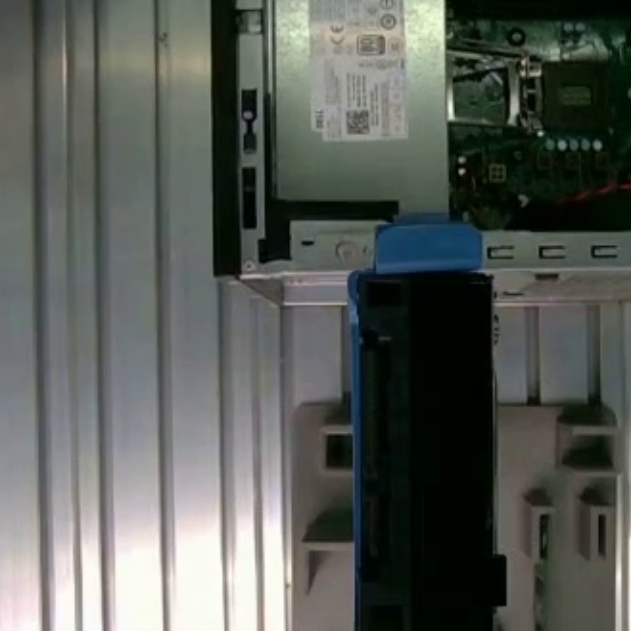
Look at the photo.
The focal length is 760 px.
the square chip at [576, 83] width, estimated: 4.0 centimeters.
